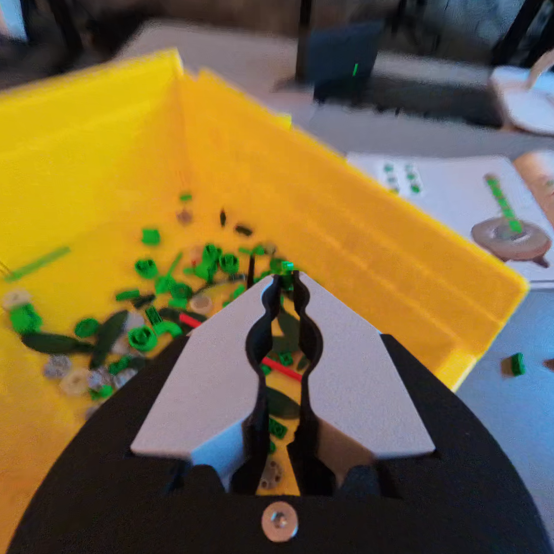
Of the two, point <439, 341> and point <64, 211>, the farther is point <64, 211>.
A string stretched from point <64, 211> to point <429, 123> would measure 417mm.
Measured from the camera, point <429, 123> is 410mm away.
